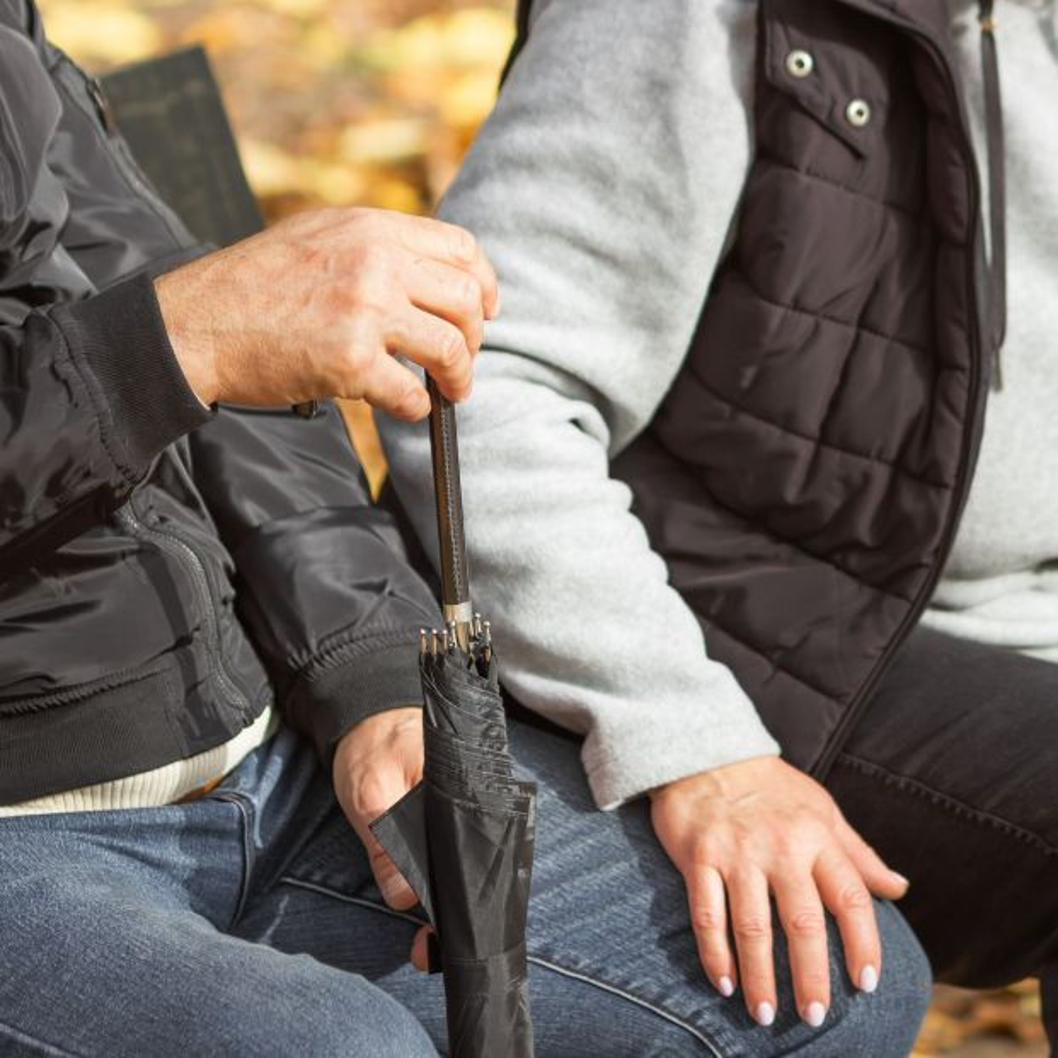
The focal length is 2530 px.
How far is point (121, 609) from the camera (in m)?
1.388
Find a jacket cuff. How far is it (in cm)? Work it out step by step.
Pixel: (132, 372)
Edge pixels: (103, 292), (159, 452)
Apparent size = √((159 - 103)² + (452 - 292)²) = 170 px
Real size ≈ 8.5 cm
Distance = focal length · real size / apparent size = 2530 · 8.5 / 170 = 126.5 cm
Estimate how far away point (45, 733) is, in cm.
137.0
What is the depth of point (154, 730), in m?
1.397
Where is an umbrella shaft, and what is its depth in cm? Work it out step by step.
Pixel: (448, 508)
Edge pixels: (431, 379), (459, 624)
Apparent size = √((459 - 431)² + (624 - 379)²) = 247 px
Real size ≈ 12.9 cm
Distance = focal length · real size / apparent size = 2530 · 12.9 / 247 = 132.1 cm
